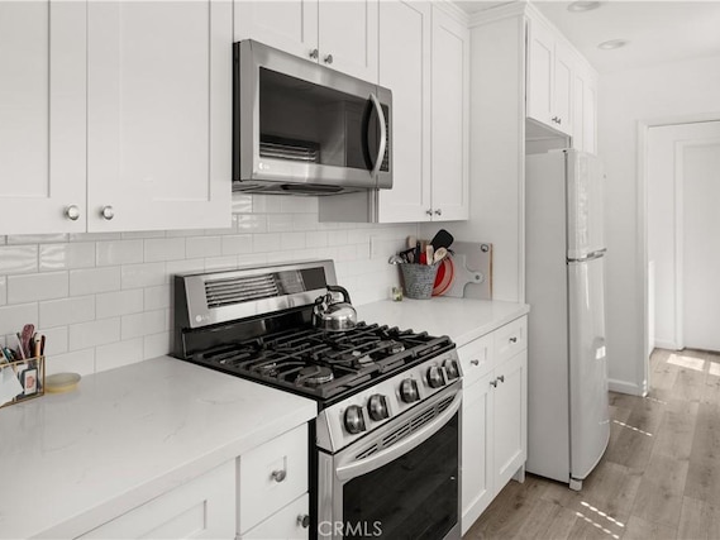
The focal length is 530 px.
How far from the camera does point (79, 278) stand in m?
1.53

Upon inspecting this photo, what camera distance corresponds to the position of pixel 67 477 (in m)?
0.97

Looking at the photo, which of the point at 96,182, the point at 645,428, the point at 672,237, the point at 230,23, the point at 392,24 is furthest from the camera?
the point at 672,237

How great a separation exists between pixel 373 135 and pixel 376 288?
1.02m

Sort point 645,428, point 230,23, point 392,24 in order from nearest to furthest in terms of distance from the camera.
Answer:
point 230,23
point 392,24
point 645,428

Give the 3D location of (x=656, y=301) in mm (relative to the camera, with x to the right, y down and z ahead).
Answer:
(3044, 325, 5440)

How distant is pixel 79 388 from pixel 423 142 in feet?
5.83

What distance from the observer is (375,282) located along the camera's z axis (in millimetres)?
2768

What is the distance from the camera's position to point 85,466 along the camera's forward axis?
101 centimetres

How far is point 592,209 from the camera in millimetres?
2860

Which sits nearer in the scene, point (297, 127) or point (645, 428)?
point (297, 127)

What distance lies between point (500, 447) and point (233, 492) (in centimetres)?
164

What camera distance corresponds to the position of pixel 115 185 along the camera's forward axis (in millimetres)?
1258

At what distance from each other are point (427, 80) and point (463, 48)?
50 cm

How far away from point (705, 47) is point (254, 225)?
332cm

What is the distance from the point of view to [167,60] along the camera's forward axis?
137 centimetres

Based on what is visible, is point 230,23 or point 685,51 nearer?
point 230,23

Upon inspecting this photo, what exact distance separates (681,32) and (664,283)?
9.62 feet

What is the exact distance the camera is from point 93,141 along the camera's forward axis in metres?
1.20

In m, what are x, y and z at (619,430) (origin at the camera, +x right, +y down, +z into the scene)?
(1.70, 1.06, 3.47)

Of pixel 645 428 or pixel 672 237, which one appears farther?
pixel 672 237

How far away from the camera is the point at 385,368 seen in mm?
1616

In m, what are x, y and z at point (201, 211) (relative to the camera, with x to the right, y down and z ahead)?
(-0.45, -0.16, 1.48)
